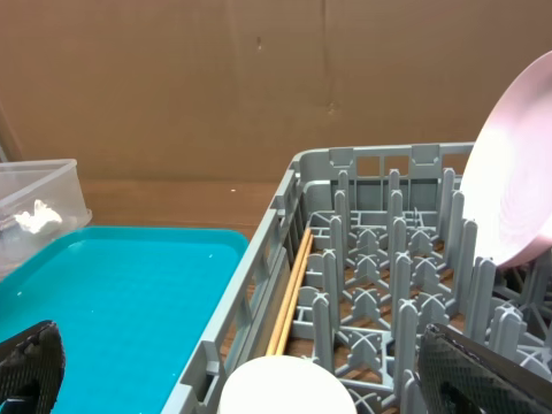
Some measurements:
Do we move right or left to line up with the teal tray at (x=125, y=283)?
left
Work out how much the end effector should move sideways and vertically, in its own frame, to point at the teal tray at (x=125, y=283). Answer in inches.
left by 5.4, then down by 7.8
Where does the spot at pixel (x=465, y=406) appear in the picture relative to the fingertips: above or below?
below
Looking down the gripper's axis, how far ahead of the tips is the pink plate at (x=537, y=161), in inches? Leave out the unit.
8.8
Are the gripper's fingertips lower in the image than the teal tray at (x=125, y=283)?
yes
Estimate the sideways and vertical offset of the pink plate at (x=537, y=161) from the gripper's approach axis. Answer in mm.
right by 245, then down by 22
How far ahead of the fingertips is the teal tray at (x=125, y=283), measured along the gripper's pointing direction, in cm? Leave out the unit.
29.5
